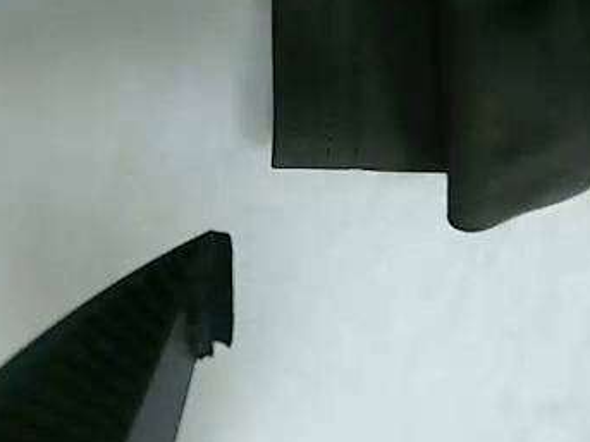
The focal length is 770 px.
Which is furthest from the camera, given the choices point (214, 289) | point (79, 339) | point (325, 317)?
point (325, 317)

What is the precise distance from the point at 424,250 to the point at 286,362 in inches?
1.72

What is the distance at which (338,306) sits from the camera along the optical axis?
187 millimetres

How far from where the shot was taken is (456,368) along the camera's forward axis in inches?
7.72

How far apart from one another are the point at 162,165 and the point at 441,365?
0.277ft

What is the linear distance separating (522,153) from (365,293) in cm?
4.9

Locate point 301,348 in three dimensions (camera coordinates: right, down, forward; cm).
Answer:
(0.2, 3.1, 19.2)

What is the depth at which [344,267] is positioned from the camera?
183mm

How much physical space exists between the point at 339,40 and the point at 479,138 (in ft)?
0.119

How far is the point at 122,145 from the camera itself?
0.167 metres

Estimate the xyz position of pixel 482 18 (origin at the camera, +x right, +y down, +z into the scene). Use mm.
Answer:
(38, -41, 155)

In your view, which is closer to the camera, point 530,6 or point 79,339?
point 79,339

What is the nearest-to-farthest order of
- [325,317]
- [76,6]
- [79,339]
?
[79,339]
[76,6]
[325,317]

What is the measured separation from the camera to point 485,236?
0.181 metres

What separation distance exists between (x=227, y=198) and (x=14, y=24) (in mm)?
58

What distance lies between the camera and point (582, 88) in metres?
0.161

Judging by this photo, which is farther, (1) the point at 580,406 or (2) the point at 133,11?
(1) the point at 580,406

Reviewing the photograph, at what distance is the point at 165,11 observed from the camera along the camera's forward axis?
15.5 cm

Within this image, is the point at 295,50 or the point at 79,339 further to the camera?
the point at 295,50

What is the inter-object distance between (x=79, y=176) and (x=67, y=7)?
1.46 inches

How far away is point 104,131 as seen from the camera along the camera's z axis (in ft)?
0.543

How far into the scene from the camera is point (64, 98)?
162 mm

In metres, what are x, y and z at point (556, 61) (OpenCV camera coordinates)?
(0.054, -0.033, 0.158)
